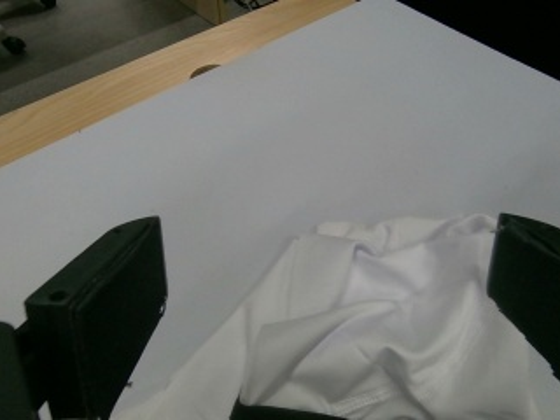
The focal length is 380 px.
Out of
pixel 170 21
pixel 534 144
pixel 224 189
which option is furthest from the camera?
pixel 170 21

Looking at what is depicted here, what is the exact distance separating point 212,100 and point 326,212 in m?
0.16

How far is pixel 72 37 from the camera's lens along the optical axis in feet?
4.95

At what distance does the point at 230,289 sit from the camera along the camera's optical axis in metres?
0.25

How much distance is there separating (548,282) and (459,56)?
39.7cm

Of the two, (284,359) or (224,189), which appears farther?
(224,189)

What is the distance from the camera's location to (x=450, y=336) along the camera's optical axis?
0.562 feet

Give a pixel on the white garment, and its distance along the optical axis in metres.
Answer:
(387, 322), 0.183 metres

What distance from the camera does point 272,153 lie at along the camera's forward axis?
1.041 ft

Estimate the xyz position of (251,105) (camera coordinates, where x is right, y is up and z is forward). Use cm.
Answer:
(-2.7, 9.6, 35.2)

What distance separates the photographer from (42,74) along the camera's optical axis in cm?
137.0

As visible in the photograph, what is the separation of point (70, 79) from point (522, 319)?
5.163ft

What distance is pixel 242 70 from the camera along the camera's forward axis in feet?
1.25

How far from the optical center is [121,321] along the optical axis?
0.238 feet

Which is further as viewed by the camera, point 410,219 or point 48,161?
point 48,161

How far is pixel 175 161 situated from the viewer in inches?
12.24

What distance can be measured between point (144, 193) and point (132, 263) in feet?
0.75

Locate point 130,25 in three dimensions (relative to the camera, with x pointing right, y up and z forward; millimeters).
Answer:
(-616, 760, 1563)
